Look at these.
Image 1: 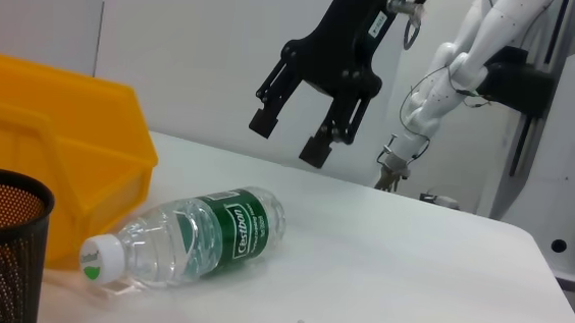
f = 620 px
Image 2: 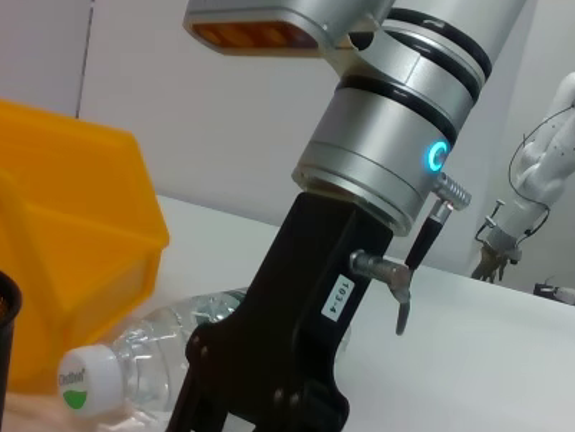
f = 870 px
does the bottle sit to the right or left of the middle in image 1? Left
